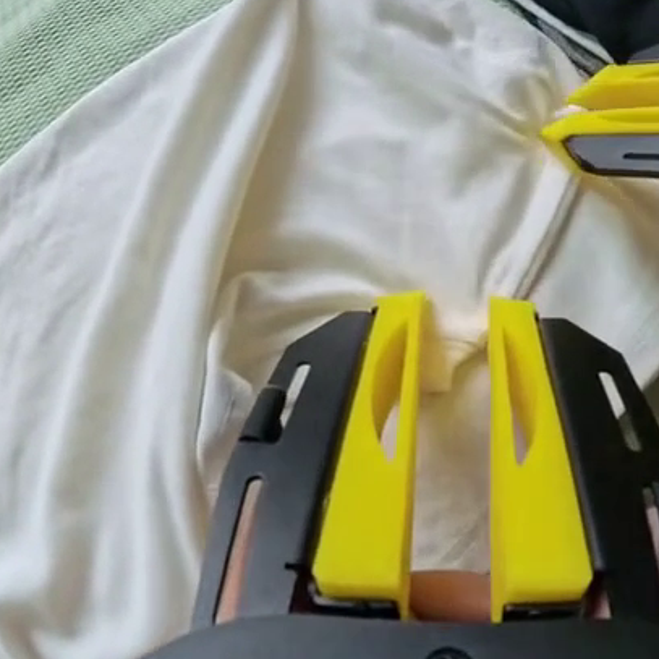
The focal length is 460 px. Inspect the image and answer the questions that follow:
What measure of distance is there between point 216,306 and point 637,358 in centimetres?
18.6

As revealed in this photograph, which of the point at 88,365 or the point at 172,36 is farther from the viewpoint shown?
the point at 172,36

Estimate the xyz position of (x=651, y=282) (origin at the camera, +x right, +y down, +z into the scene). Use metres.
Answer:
(0.148, -0.023, 0.174)

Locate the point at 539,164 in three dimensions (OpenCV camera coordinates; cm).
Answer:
(9.9, -8.2, 19.5)

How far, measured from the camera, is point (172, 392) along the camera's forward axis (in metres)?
0.184

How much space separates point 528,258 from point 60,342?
0.738ft

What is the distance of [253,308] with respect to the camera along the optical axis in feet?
0.660

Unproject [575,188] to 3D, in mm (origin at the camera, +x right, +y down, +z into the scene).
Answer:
(112, -67, 184)

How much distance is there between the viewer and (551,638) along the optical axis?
0.045 metres

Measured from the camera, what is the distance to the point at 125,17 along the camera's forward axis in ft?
0.993

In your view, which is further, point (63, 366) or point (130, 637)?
point (63, 366)

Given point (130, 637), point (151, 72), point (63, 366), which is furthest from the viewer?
point (151, 72)

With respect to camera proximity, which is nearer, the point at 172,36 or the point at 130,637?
the point at 130,637

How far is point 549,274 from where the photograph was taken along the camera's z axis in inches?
7.16

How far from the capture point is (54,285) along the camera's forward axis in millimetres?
226

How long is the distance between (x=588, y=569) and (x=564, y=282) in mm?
152

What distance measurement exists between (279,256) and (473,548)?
15.0 cm

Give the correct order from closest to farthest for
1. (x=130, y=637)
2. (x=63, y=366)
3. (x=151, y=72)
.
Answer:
(x=130, y=637), (x=63, y=366), (x=151, y=72)

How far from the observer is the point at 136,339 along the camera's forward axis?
20.2 cm

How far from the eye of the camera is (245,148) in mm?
209

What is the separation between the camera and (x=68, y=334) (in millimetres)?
211

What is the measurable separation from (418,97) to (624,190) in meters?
0.114

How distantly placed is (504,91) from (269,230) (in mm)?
137
